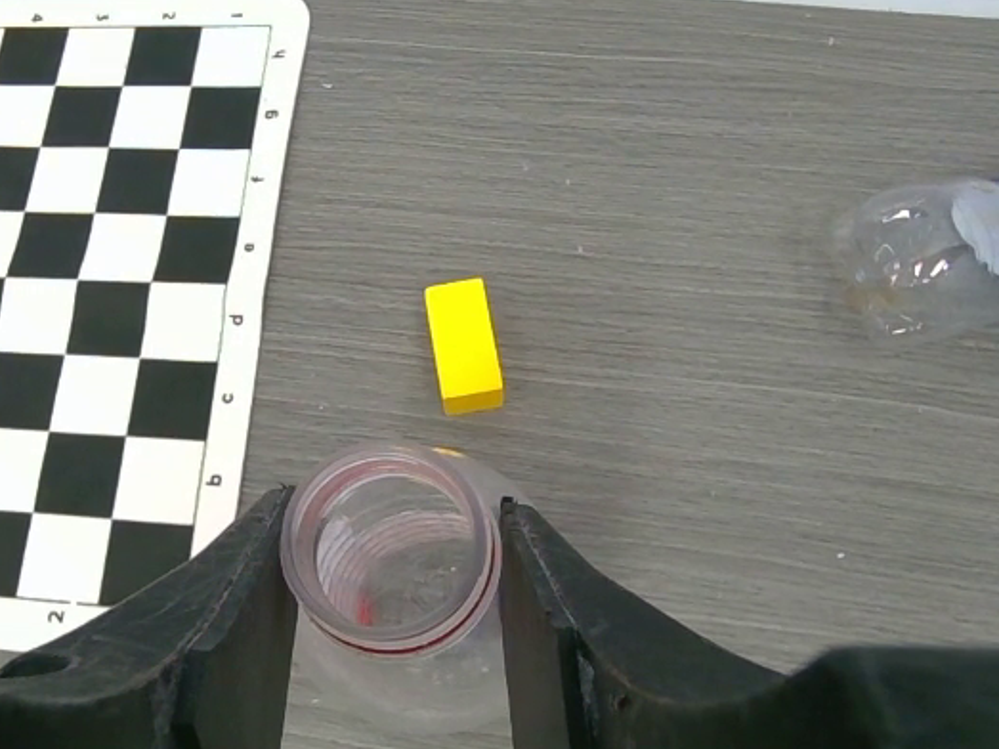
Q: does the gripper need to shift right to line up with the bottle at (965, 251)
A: Yep.
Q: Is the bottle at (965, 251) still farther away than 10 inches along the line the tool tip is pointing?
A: Nope.
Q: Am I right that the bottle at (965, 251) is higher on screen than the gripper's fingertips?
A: Yep.
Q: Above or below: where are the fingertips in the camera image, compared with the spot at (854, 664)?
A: Above.
